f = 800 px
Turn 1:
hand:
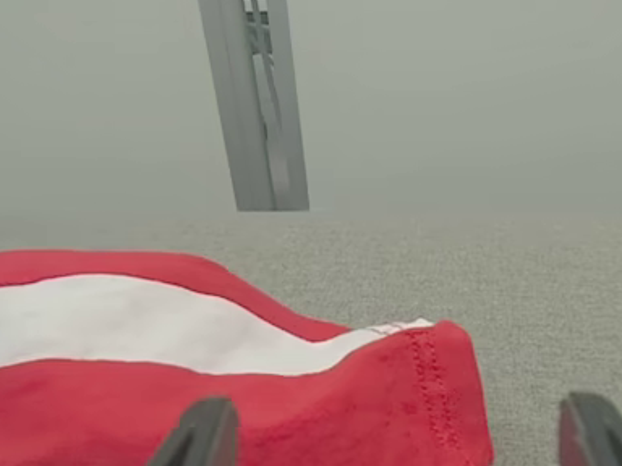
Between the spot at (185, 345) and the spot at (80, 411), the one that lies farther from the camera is the spot at (185, 345).
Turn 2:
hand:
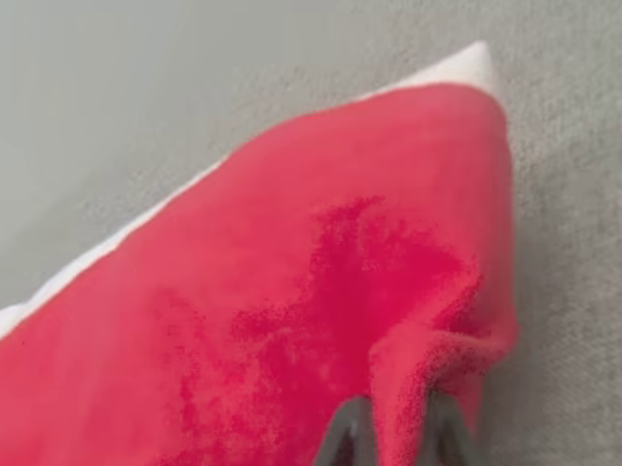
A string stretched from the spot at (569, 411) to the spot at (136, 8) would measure 59.4 cm.
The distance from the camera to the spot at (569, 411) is 11.7 cm.
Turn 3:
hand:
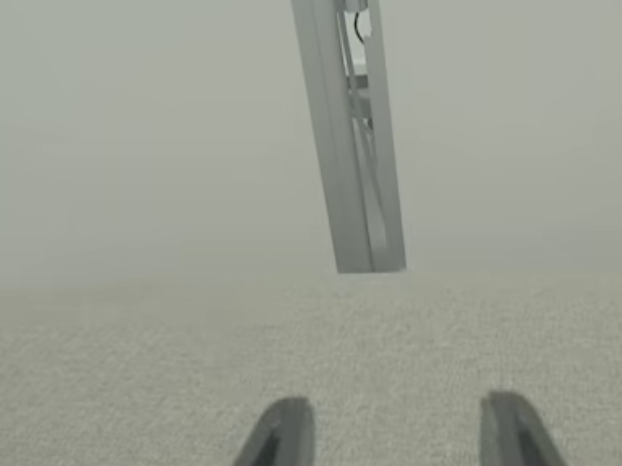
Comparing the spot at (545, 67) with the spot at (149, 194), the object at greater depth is the spot at (149, 194).
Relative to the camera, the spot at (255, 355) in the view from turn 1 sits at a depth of 23.6 cm.
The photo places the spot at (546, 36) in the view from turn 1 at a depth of 67.7 cm.
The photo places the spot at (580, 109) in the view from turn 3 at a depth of 70.1 cm.
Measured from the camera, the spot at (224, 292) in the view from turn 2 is 11.9 cm away.
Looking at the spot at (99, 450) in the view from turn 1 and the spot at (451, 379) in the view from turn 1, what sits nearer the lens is the spot at (99, 450) in the view from turn 1.
